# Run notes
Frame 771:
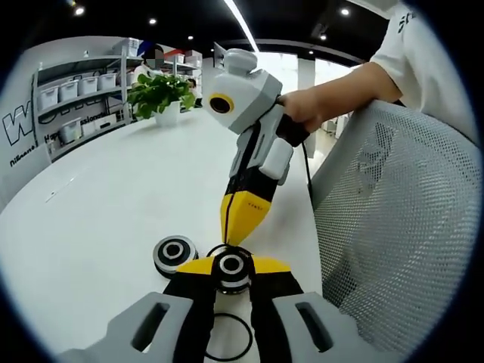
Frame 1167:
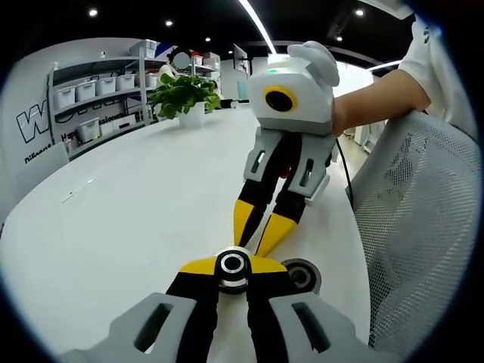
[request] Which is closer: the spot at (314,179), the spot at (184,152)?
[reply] spot at (314,179)
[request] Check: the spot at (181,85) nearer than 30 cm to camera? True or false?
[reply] False.
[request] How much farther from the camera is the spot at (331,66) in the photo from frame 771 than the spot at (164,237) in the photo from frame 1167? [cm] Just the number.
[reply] 370.2
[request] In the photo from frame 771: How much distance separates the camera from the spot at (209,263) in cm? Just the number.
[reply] 9.6
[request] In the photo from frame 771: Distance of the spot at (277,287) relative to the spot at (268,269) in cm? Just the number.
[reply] 1.8
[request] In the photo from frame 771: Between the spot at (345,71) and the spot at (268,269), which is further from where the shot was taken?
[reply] spot at (345,71)
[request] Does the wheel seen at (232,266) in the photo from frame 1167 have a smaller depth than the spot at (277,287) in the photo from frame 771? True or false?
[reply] False.
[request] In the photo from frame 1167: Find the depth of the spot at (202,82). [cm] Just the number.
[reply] 66.5
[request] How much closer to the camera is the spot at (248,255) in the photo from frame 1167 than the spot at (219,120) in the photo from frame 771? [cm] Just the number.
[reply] 4.8
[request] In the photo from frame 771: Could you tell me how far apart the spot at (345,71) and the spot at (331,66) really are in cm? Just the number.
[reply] 61.1
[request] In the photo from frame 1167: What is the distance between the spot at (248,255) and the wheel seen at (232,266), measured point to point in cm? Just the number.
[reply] 1.7
